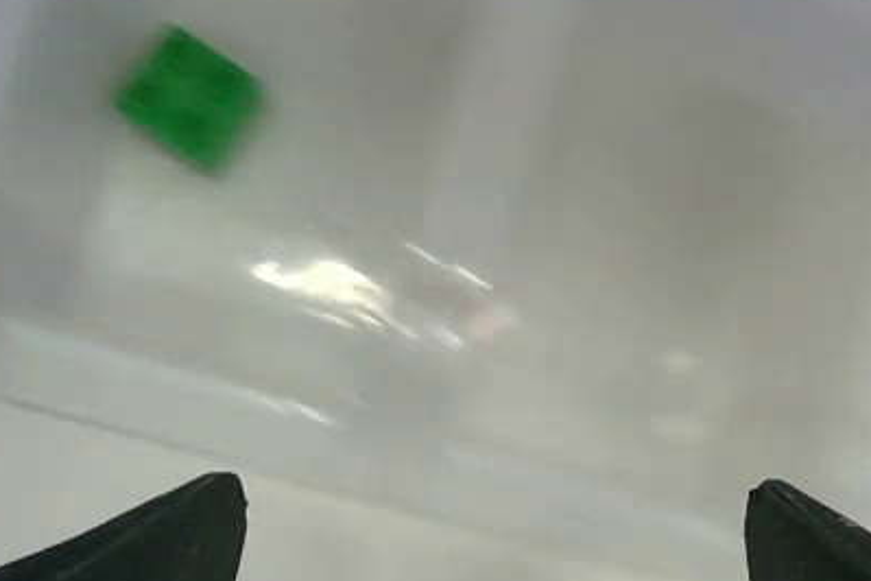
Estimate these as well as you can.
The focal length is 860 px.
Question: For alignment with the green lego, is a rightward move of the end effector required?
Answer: nope

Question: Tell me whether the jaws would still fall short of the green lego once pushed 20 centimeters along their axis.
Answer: nope

